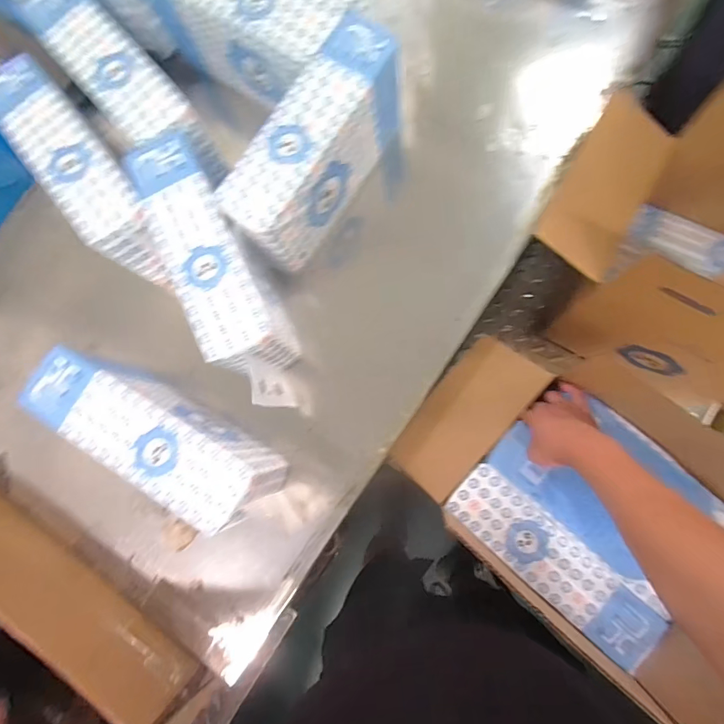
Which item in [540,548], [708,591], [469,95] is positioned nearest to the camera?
[708,591]

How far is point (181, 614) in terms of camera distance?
0.62 metres

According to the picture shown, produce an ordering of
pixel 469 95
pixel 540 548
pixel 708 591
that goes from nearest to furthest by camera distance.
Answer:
pixel 708 591 < pixel 540 548 < pixel 469 95

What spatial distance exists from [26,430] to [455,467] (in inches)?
27.99

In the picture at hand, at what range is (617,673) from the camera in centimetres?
52.7

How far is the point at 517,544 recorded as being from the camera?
58.2 cm

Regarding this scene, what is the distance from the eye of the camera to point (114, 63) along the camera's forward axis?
24.41 inches

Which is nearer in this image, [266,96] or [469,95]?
[266,96]

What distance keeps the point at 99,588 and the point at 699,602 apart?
0.74m

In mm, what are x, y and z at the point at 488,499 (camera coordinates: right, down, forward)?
(184, 200, 600)

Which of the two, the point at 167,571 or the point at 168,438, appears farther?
the point at 167,571

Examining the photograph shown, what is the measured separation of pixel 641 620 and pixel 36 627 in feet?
2.65

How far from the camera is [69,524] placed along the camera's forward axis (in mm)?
689

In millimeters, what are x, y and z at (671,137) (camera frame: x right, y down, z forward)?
(463, -334, 635)

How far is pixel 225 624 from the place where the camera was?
1.997 ft

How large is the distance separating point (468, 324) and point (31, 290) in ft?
2.64

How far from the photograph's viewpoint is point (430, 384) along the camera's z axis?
25.39 inches

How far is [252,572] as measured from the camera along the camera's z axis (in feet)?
2.00

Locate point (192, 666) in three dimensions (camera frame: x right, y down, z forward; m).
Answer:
(-0.246, 0.445, 0.599)

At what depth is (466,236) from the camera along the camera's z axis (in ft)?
2.31

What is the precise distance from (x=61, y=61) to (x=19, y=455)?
0.61 meters

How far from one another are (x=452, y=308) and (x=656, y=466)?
0.36 meters

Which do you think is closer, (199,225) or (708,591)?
(708,591)
